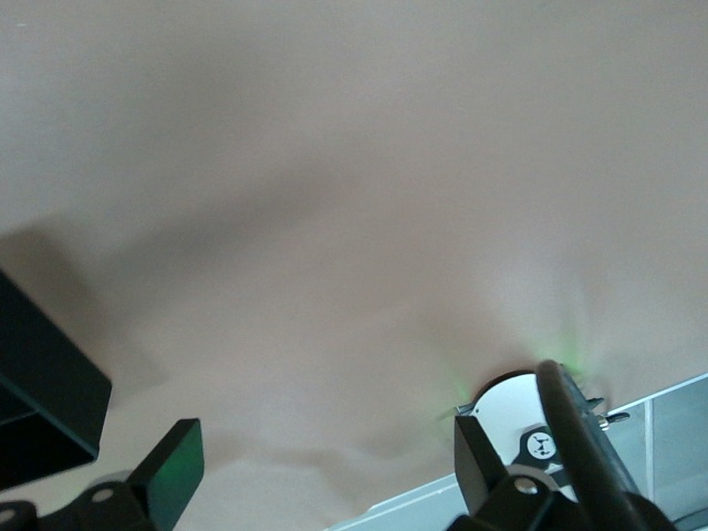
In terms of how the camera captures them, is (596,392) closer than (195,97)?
No

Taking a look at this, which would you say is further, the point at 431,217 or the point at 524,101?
the point at 431,217

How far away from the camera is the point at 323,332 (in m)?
0.565

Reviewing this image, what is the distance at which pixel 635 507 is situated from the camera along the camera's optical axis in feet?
0.302

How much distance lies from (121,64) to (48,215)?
0.172m

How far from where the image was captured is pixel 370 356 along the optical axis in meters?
0.606

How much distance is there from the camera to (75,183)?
403 millimetres

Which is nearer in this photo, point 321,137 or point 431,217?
point 321,137

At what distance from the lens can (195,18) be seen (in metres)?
0.342

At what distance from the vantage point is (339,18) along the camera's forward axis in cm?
35.7

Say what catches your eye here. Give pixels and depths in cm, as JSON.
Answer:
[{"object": "box", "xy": [44, 410], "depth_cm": 41.9}]

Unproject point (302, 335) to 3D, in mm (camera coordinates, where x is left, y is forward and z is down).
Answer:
(71, 563, 90)

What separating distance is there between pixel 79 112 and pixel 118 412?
1.364 ft

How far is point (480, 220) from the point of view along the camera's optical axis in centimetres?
49.9

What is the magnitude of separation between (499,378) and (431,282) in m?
0.251

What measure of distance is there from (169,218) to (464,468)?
15.51 inches

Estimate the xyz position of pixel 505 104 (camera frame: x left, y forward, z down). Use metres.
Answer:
(-0.147, 0.423, -0.162)

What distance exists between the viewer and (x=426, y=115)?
41.7cm
